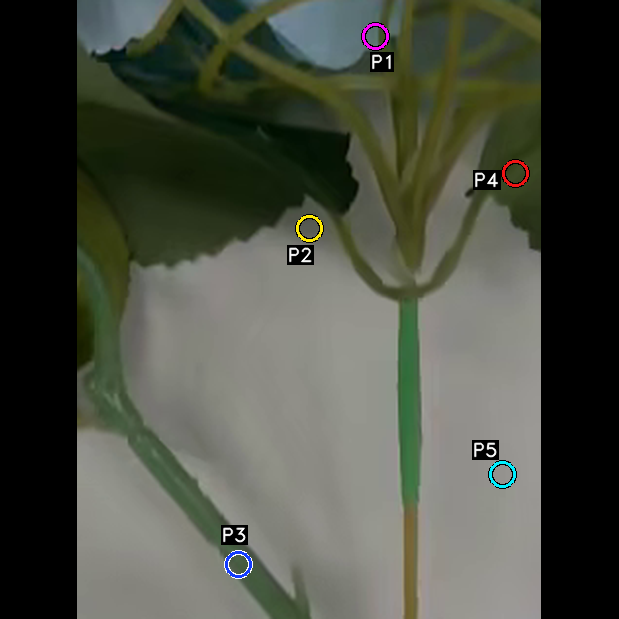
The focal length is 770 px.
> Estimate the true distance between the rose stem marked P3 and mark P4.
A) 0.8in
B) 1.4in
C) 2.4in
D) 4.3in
D
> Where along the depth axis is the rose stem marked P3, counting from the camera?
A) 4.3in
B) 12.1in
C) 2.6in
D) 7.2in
D
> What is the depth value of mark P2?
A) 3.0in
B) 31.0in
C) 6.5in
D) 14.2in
C
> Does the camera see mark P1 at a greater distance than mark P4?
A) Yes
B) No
B
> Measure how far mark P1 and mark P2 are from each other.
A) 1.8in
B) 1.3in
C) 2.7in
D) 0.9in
A
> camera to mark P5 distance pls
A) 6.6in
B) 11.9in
A
